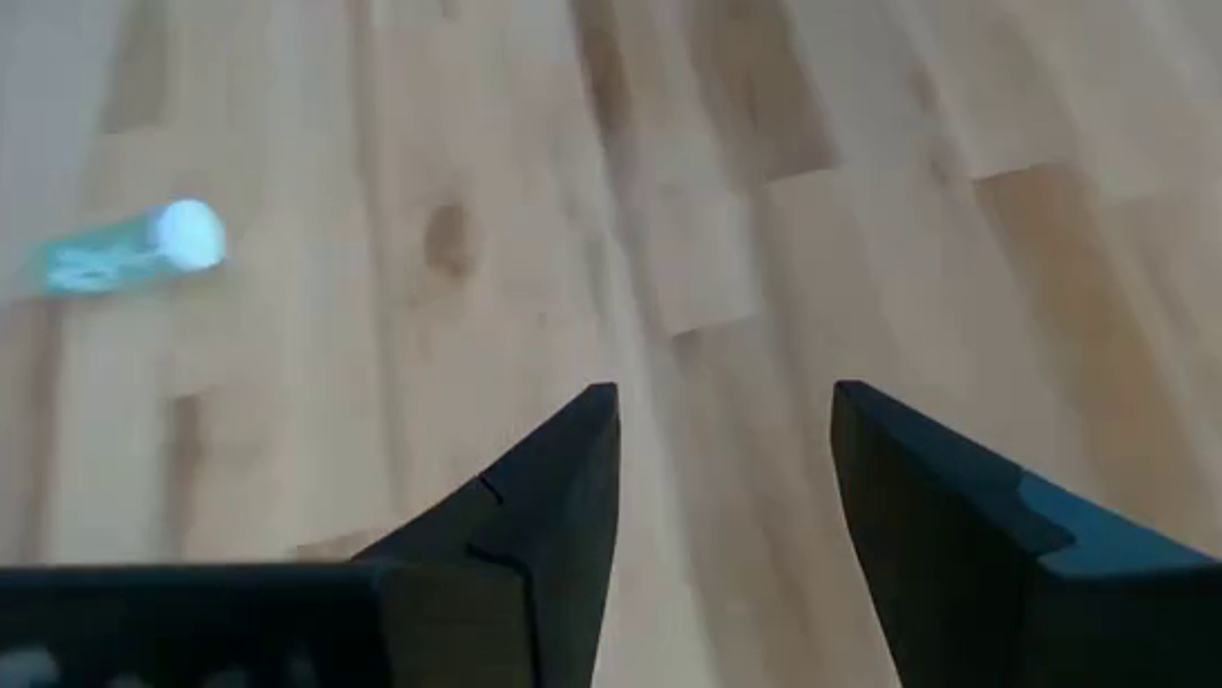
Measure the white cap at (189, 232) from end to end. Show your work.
Physical span ≈ 2.7 cm
Edge pixels: (189, 199), (189, 271)
Span in pixels = 271 − 199 = 72 px
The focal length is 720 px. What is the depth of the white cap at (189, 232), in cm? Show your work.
Depth = focal length × physical span / span in pixels = 720 × 2.7 / 72 = 27.0 cm
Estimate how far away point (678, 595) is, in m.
0.23
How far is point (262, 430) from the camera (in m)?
0.26
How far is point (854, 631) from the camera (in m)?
0.22
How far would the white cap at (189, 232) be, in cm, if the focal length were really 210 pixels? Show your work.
Depth = focal length × physical span / span in pixels = 210 × 2.7 / 72 = 7.9 cm
